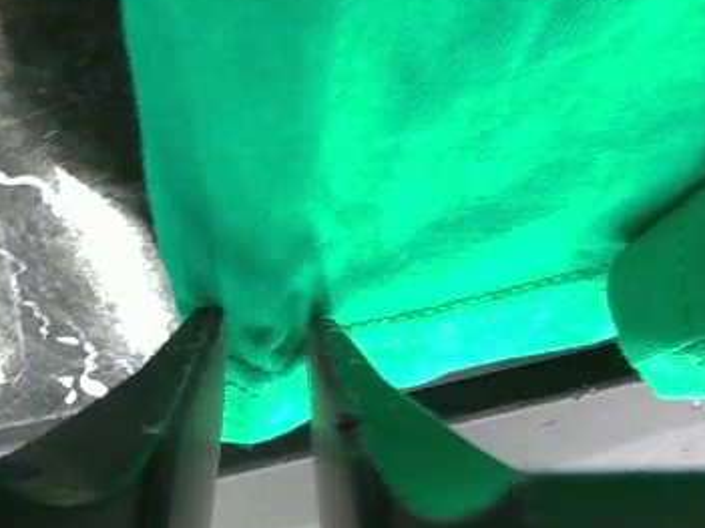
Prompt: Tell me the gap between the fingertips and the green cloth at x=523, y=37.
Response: About 7.5 cm

